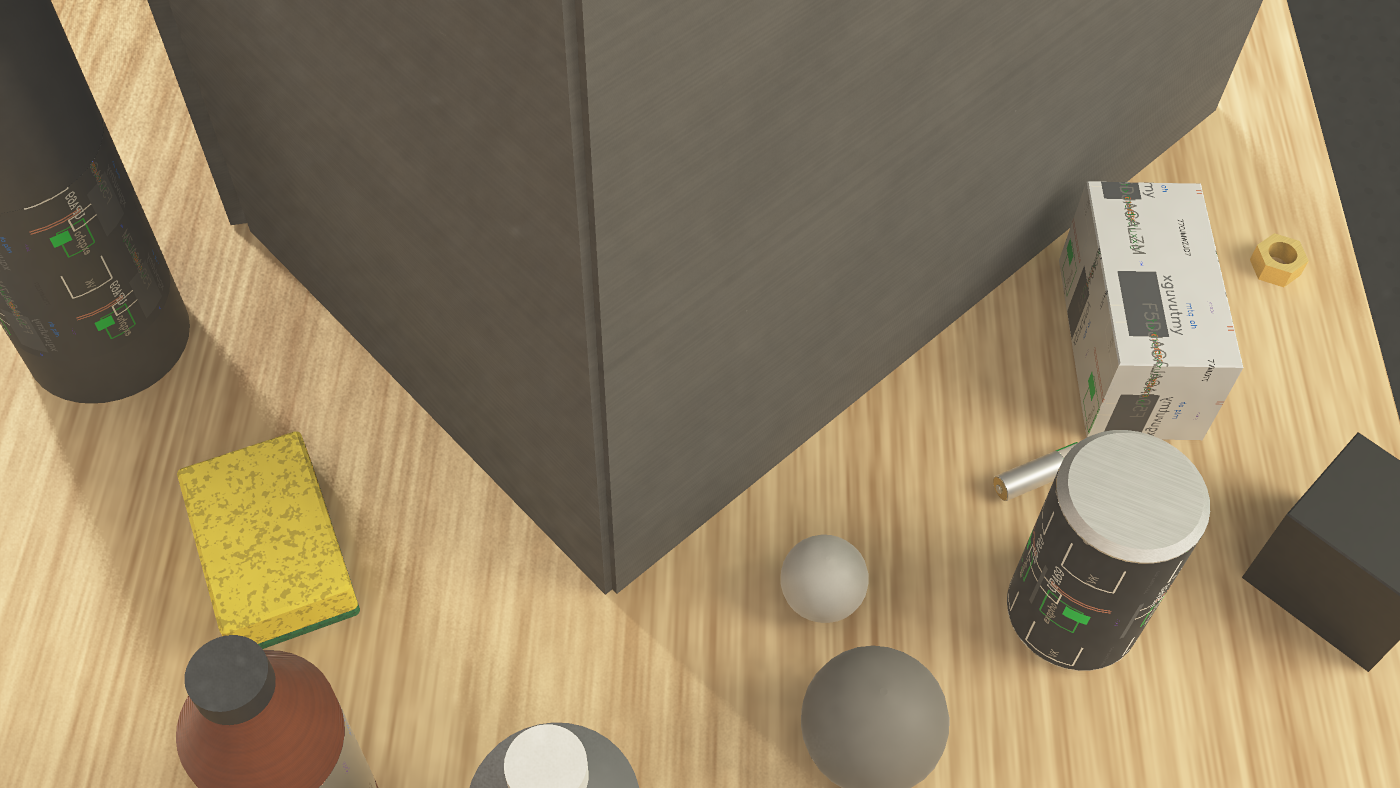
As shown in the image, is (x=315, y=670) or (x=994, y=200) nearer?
(x=315, y=670)

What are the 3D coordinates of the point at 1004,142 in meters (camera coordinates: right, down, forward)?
(0.147, -0.122, 0.728)

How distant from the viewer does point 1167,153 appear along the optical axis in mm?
922

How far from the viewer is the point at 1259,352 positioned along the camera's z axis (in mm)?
839

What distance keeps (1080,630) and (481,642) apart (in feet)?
0.94

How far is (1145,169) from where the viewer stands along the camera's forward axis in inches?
35.98

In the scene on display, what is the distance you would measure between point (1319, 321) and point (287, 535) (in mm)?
575

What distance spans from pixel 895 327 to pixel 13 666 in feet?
1.53

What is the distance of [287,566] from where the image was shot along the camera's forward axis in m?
0.72

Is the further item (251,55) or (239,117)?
(239,117)

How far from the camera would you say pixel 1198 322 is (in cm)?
76.3

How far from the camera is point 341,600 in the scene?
2.366ft

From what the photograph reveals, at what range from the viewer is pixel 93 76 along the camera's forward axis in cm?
93.9

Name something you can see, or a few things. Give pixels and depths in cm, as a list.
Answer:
- battery (1030, 474): 77.6 cm
- nut (1281, 251): 87.3 cm

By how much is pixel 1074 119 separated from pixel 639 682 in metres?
0.36

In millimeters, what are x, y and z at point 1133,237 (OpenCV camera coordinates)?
(229, -83, 793)

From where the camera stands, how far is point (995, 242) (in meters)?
0.81
